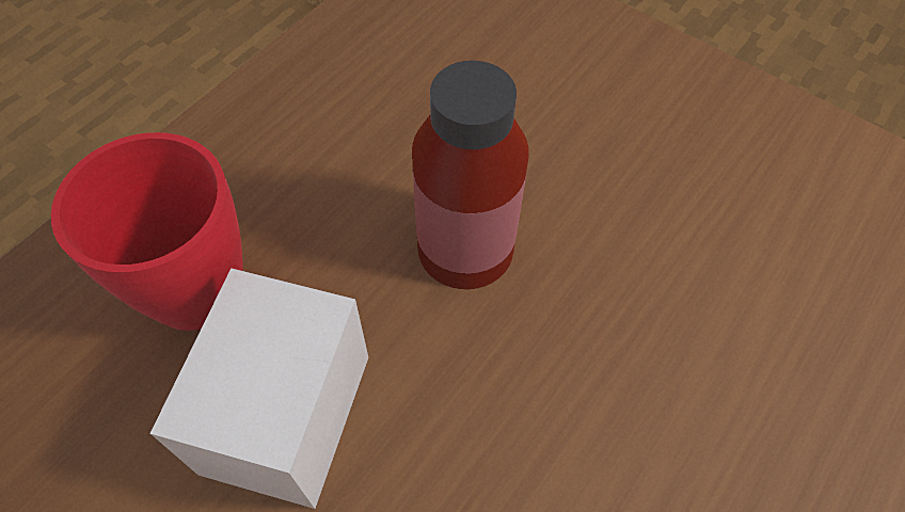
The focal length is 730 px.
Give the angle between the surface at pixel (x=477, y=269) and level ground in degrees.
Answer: 89
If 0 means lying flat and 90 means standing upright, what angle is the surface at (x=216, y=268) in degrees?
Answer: 84
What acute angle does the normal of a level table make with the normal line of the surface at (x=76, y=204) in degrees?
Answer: 88
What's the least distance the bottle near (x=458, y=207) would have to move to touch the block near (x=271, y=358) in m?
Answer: 0.047
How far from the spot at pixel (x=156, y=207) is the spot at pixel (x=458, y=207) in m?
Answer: 0.134
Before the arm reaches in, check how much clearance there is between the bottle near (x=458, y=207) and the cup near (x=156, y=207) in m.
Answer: 0.070
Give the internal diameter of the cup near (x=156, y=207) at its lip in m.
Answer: 0.056
